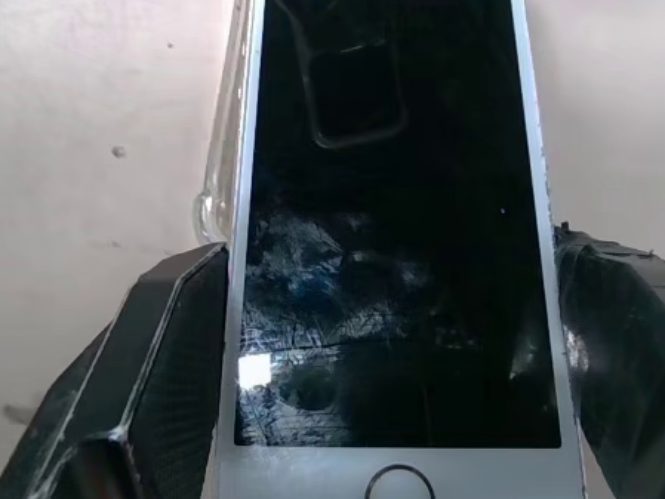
**Locate a white smartphone and estimate the distance from the camera (m). Answer "absent" if you can't see it.**
x=393, y=228, 0.095m

